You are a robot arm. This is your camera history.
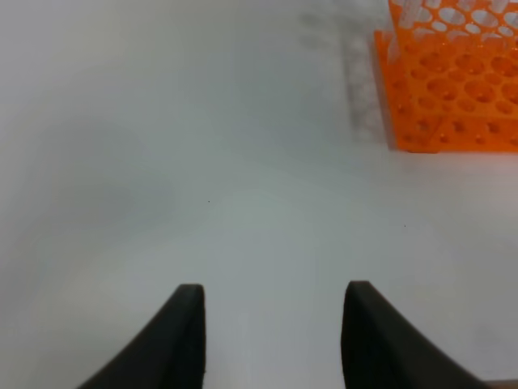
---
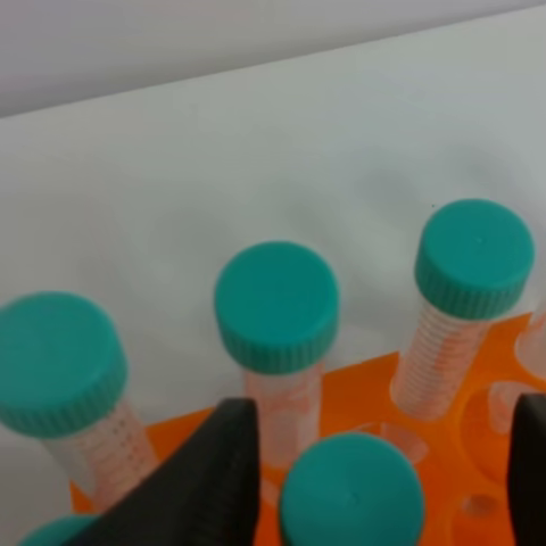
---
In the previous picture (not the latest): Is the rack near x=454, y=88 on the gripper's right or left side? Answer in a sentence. It's right for the rack near x=454, y=88.
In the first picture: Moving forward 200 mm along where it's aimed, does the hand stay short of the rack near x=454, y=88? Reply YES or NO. YES
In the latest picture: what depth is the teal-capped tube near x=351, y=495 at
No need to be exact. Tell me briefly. Approximately 94 mm.
